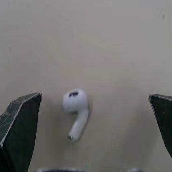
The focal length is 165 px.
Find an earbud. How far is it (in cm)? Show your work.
Position in the image: (75, 110)
Opposite edges: (73, 90), (81, 135)
Span in pixels = √((81 - 73)² + (135 - 90)²) = 46 px
Actual span ≈ 2.8 cm
Distance from the camera = focal length · actual span / span in pixels = 165 · 2.8 / 46 = 10.0 cm
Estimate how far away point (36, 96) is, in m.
0.097
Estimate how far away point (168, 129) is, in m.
0.082
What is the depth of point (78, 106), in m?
0.101
